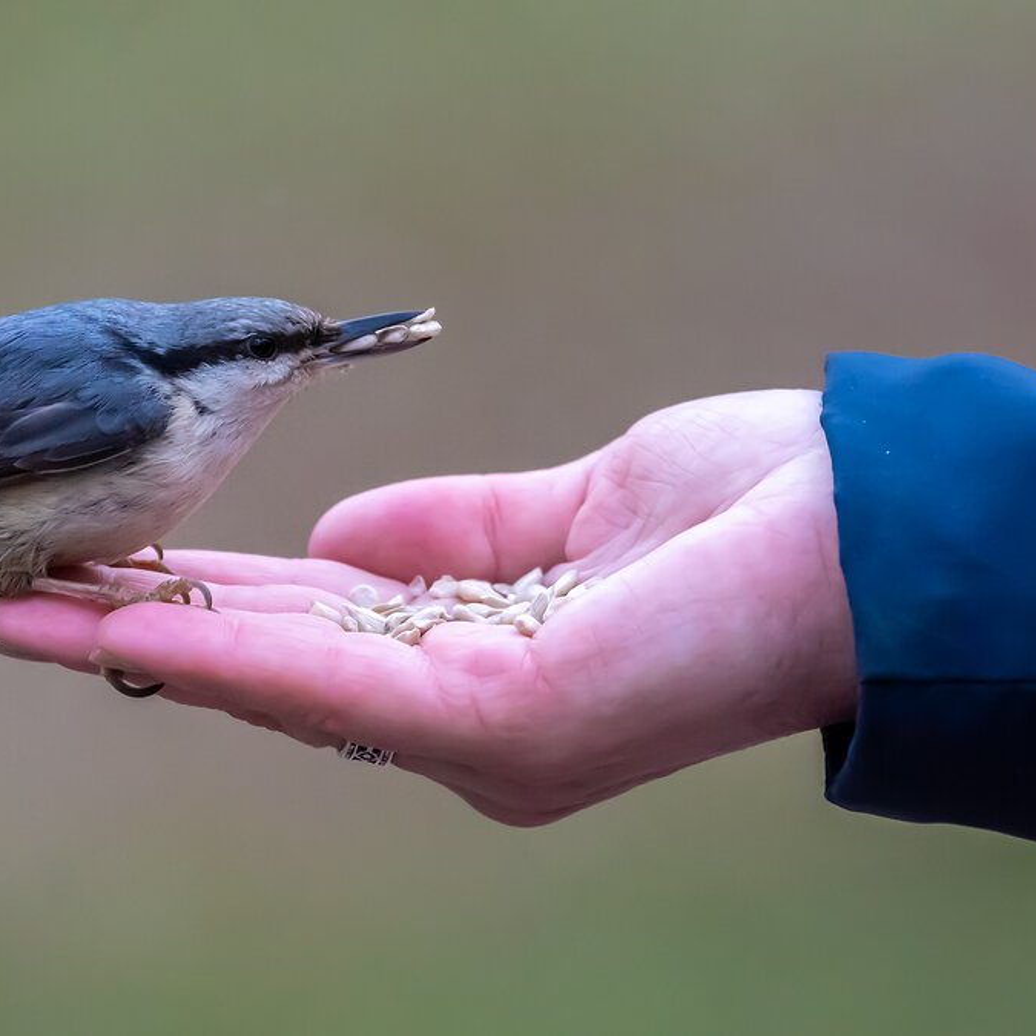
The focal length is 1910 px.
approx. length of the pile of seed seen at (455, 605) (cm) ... 5
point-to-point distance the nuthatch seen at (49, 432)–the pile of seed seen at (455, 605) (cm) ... 8
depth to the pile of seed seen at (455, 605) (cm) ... 36
